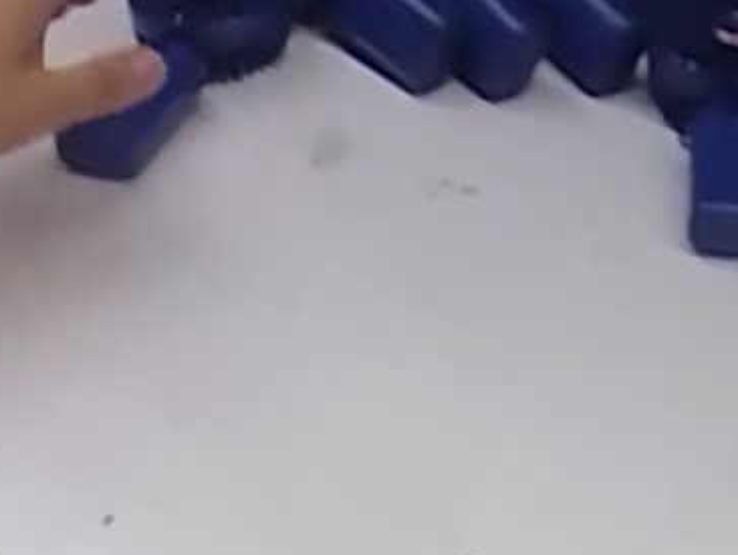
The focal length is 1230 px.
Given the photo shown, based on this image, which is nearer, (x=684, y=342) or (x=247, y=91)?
(x=684, y=342)

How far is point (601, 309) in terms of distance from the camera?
1.859 ft

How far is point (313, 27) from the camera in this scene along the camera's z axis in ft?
2.400

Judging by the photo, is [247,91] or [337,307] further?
[247,91]

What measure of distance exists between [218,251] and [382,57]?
162 mm

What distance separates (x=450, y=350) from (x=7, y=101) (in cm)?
22.1

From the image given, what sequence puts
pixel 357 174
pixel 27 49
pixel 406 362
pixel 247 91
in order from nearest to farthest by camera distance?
pixel 27 49, pixel 406 362, pixel 357 174, pixel 247 91

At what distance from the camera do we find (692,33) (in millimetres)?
619

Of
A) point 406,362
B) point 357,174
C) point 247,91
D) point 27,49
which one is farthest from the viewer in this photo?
point 247,91

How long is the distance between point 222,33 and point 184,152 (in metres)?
0.102

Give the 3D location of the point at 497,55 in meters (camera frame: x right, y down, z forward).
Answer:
(0.071, -0.122, 0.689)

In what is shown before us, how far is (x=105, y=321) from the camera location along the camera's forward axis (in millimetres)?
598

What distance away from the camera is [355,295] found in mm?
586

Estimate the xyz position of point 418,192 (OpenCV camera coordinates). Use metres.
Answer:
(0.025, -0.042, 0.619)

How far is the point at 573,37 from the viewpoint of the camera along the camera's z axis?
70.2 centimetres

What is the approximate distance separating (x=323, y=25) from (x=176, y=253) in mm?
194

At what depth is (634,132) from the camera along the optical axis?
0.611 meters

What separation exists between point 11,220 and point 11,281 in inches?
1.17

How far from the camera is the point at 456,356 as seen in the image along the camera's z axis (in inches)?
22.48

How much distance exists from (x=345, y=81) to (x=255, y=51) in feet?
0.210

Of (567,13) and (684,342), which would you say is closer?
(684,342)

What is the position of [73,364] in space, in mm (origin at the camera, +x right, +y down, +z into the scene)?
(-140, 41, 583)

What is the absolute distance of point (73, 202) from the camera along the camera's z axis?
60.4 centimetres
